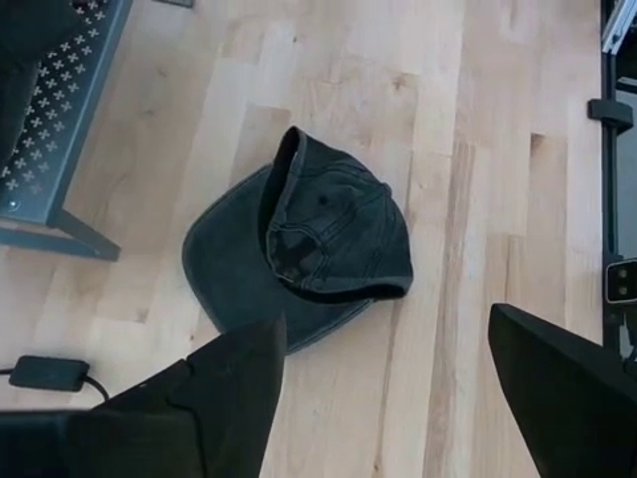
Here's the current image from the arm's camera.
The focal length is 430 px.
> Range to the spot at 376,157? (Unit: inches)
18.9 in
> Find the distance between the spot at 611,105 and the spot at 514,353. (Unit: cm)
57.1 cm
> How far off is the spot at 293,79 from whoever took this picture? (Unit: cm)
50.0 cm
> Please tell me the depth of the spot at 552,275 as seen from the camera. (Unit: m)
0.458 m
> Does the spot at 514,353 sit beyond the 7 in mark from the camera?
no
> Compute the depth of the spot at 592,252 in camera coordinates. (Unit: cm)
46.8 cm
